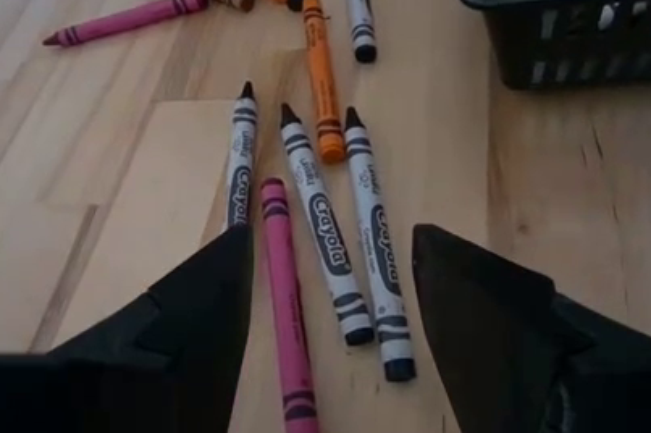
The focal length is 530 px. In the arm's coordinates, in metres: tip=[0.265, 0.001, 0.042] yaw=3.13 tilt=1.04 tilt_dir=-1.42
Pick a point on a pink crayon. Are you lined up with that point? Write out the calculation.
Pink crayon: pixel (288, 302)
Spot straight below the gripper: (374, 326)
Error right in the image ≈ -0.025 m
Error up in the image ≈ 0.010 m
Image right, in the arm's axes = (cos(yaw), sin(yaw)) = (cos(3.13), sin(3.13)) = (-1.000, 0.012)
Image up, in the arm's axes = (-sin(yaw), cos(yaw)) = (-0.012, -1.000)
Move = error right · image right + error up · image up = -0.025 · (-1.000, 0.012) + 0.010 · (-0.012, -1.000) = (0.025, -0.010) m
Goal = tip + move = (0.265, 0.001) + (0.025, -0.010) = (0.290, -0.009) m
Length of the move = √(0.025² + (-0.010)²) = 0.027 m
Lined up (within 0.02 m)? 0.027 ≥ 0.02, so no
